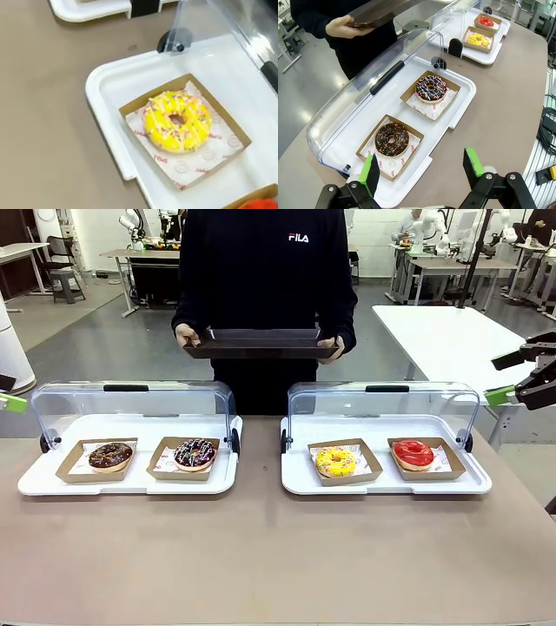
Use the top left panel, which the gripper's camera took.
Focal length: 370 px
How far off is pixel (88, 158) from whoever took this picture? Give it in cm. That's 49.6 cm.
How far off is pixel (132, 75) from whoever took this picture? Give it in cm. That's 55.6 cm.
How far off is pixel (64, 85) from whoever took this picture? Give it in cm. That's 55.9 cm.
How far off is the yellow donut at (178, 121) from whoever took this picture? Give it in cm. That's 50.6 cm.
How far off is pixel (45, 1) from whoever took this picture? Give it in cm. That's 65.8 cm.
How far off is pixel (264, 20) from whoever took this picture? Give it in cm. That's 42.5 cm.
